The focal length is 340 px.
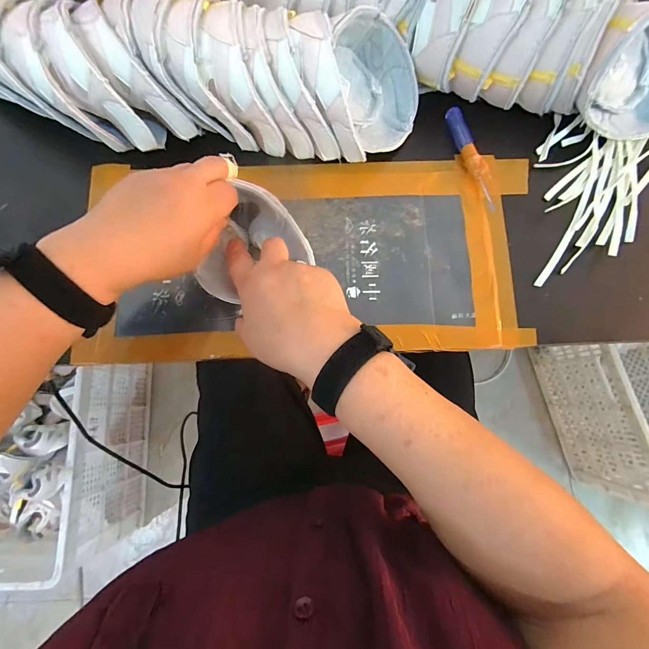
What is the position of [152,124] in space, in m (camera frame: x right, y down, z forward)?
(-0.184, -0.214, 0.368)

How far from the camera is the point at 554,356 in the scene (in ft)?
3.270

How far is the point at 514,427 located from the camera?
40.74 inches

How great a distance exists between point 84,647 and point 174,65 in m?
0.407

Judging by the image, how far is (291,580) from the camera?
216 mm

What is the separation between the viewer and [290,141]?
1.149 ft

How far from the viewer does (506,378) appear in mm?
1058

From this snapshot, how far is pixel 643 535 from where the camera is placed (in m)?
0.997

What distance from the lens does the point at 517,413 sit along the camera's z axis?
40.84 inches

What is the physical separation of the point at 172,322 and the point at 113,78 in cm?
22.6

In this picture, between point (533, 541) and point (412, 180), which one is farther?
point (412, 180)

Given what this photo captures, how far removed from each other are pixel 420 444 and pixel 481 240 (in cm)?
23.3

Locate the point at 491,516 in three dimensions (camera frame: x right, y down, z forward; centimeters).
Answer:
(9.5, 11.0, 19.6)

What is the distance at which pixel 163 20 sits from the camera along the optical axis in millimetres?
284

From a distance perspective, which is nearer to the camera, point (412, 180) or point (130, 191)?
point (130, 191)

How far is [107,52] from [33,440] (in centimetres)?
91.8

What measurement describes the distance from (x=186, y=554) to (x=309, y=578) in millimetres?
91

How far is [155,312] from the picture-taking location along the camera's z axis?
1.115ft

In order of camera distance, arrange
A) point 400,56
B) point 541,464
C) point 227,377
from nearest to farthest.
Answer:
point 400,56 < point 227,377 < point 541,464

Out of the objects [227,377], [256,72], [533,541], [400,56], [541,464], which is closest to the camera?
[533,541]

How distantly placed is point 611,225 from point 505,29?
8.34 inches

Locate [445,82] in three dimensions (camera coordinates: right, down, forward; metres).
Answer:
(0.123, -0.246, 0.350)

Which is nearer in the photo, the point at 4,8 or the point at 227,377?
the point at 4,8
